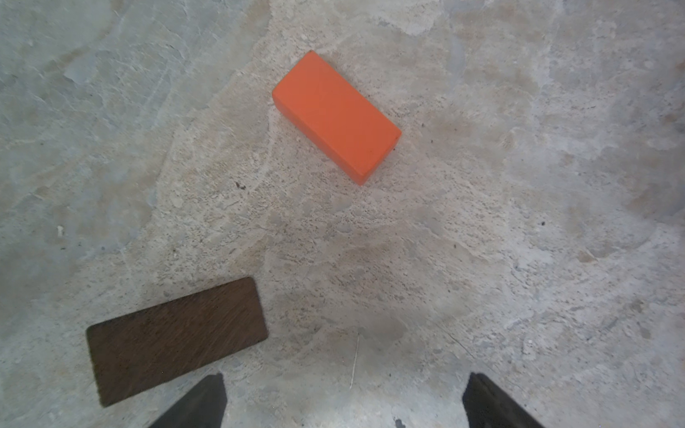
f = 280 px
Operator: From the camera, how far is the orange block at 335,117 in centimetres? No need to be exact.
Robot: 14 cm
Operator: Relative to the camera, is the dark brown block at 178,340 farther off than the point at 672,195? Return a boolean.
Robot: False
Operator: What is the distance between the camera and the point at 14,253 in centimetres? No need to be exact.
Robot: 14 cm
Operator: Is the point at 61,8 less than 8 cm out from the lens? Return a boolean.
Robot: False
Operator: Which of the point at 313,332 and the point at 156,40 is at the greater distance from the camera?
Robot: The point at 156,40
Operator: How far away from the viewer does the point at 614,377 sit in centimetres? No need to be exact.
Robot: 14 cm
Operator: Give me the range from the camera to the point at 528,146. Use centimetres. No need to be exact.
Robot: 15 cm
